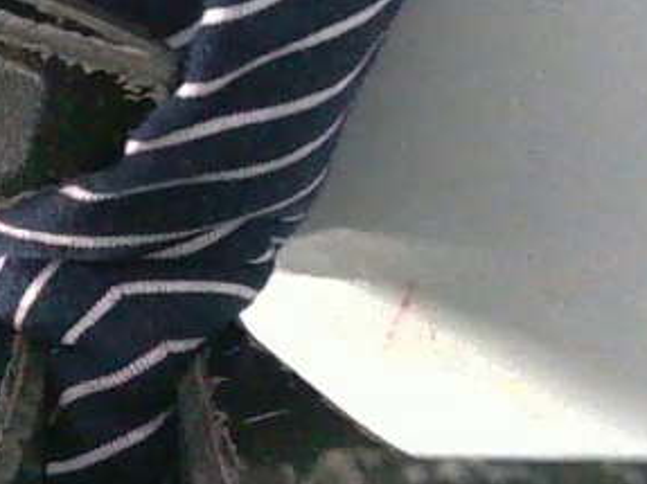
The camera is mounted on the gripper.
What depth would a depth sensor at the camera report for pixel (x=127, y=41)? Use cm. 9 cm.
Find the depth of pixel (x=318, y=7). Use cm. 10 cm.
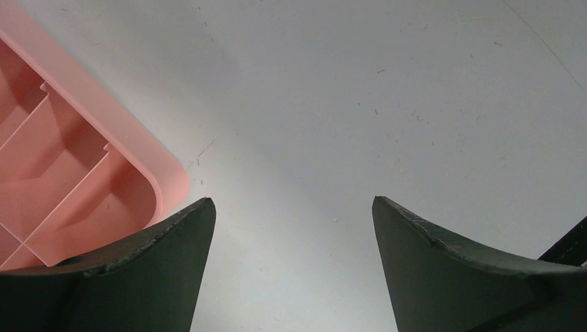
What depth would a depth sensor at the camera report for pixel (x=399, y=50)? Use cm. 28 cm.
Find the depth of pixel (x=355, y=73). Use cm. 28 cm.
